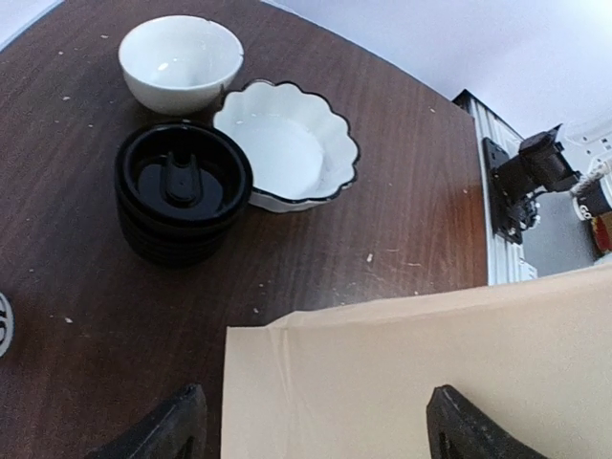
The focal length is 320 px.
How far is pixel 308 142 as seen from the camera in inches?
12.81

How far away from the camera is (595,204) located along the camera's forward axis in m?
0.56

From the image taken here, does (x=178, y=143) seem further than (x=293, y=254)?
No

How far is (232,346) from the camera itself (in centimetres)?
23.2

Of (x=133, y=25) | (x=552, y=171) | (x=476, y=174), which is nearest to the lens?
(x=133, y=25)

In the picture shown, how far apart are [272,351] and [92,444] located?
0.16 meters

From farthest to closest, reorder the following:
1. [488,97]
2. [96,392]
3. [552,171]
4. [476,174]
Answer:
[488,97] > [476,174] > [552,171] > [96,392]

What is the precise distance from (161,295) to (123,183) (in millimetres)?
100

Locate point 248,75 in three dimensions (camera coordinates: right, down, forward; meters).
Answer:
(-0.079, -0.195, 0.344)

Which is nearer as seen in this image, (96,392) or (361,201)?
(96,392)

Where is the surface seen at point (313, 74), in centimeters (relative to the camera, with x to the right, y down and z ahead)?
(-0.2, -21.9, 38.9)

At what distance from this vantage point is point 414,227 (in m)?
0.35

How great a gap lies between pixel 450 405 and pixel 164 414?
80 mm

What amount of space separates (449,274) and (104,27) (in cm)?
53.3

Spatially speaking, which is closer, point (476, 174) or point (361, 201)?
point (361, 201)

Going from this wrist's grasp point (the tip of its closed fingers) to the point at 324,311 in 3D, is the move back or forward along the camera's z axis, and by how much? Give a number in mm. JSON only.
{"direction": "forward", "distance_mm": 166}

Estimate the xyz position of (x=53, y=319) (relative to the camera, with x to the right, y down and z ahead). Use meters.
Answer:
(-0.197, 0.061, 0.183)

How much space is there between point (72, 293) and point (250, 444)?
0.18 metres

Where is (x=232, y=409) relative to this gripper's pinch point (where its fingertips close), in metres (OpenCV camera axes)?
(-0.062, 0.074, 0.119)

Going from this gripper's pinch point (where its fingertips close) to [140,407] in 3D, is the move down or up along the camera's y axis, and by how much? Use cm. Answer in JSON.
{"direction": "down", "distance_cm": 6.9}

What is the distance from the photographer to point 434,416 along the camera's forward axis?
0.09 metres

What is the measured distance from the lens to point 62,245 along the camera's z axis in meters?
0.20

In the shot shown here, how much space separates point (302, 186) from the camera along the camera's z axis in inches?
11.84

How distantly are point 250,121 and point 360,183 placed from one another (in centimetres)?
13.5

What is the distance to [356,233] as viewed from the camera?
31.8 centimetres

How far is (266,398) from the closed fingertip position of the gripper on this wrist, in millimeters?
143

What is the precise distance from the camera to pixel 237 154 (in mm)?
210
